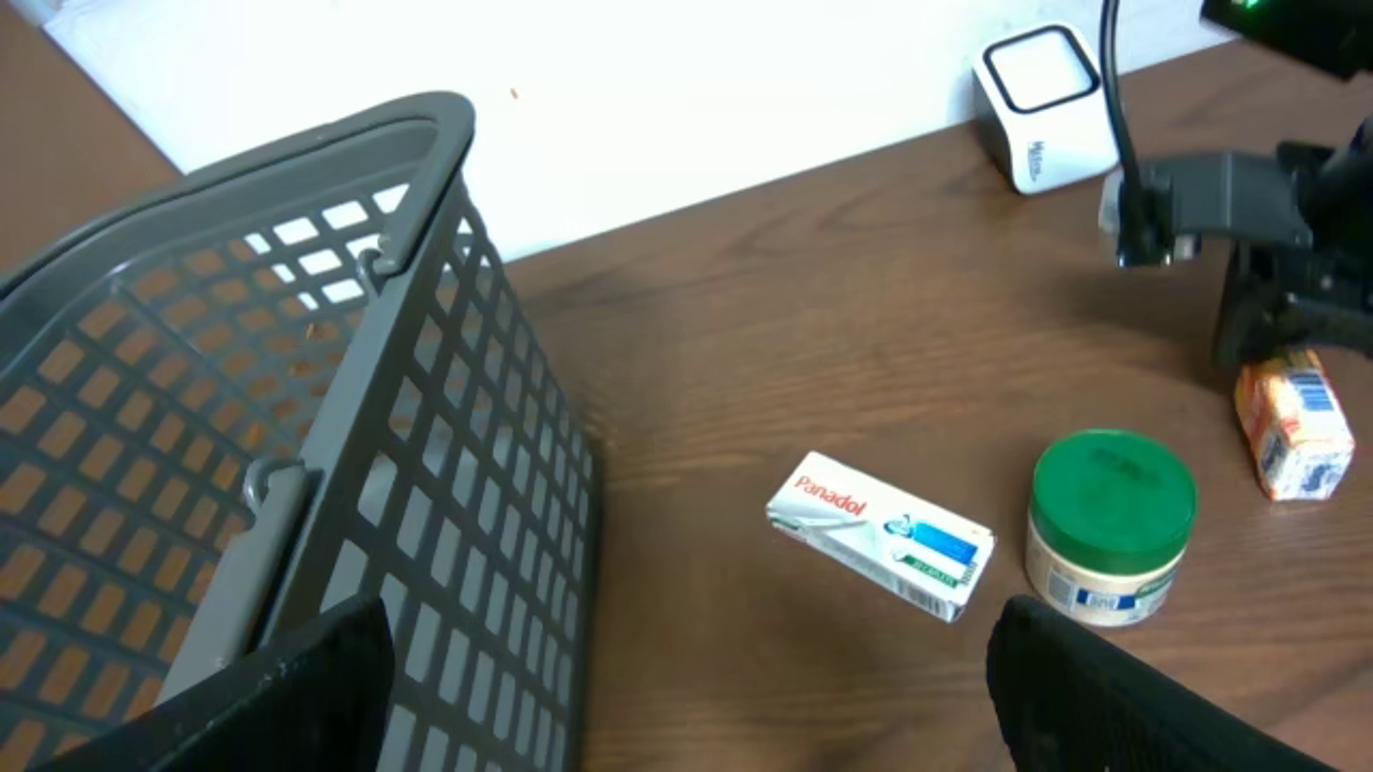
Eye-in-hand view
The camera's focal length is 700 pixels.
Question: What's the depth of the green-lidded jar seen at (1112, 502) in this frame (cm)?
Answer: About 30.7 centimetres

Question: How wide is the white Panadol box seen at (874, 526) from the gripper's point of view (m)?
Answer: About 0.053 metres

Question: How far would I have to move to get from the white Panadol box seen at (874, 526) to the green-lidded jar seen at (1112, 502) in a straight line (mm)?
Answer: About 124 millimetres

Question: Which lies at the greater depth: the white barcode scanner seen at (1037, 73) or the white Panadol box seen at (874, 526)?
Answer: The white barcode scanner

